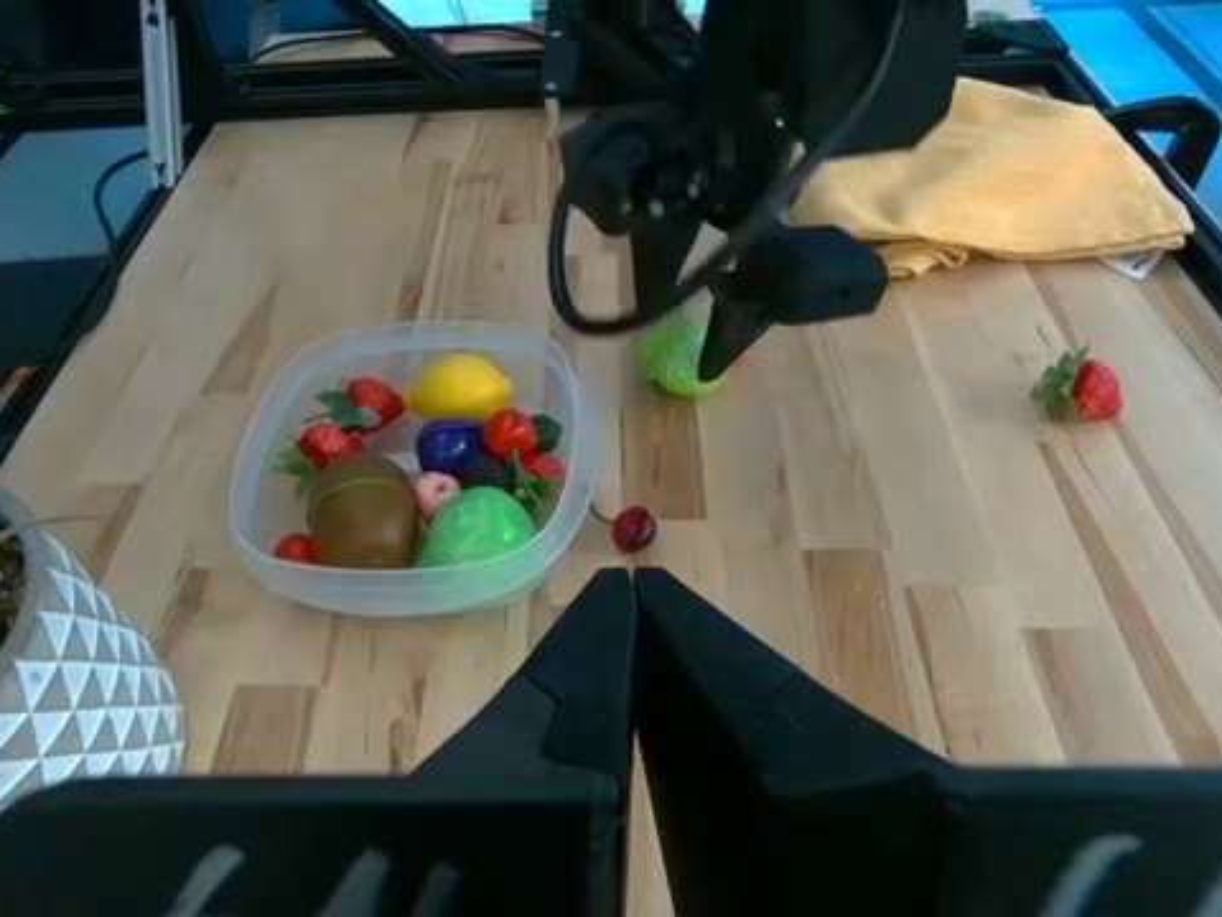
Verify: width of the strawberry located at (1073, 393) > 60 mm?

No

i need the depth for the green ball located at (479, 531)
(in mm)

About 368 mm

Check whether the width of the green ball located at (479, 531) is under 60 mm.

Yes

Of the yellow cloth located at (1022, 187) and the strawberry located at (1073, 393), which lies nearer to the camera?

The strawberry

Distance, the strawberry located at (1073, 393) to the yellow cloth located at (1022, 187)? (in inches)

About 7.1 in

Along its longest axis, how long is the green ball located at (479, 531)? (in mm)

About 47 mm

